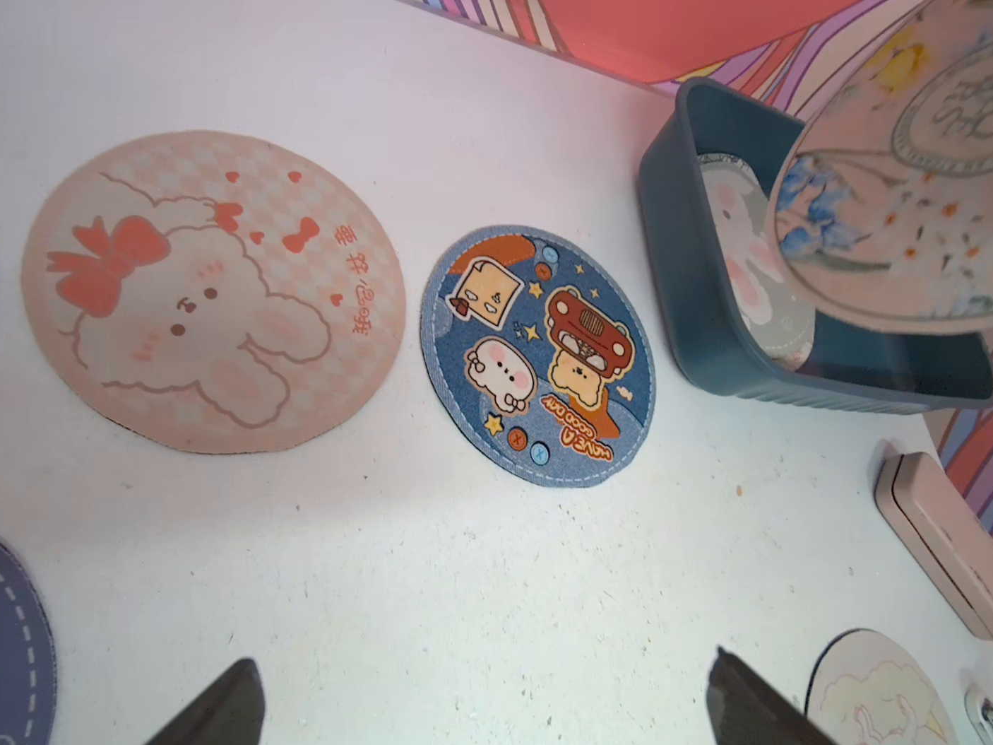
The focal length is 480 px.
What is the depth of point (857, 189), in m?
0.241
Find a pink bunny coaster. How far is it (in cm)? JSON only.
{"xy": [212, 275], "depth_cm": 25.1}
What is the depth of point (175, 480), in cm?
21.8
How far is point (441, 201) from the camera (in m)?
0.330
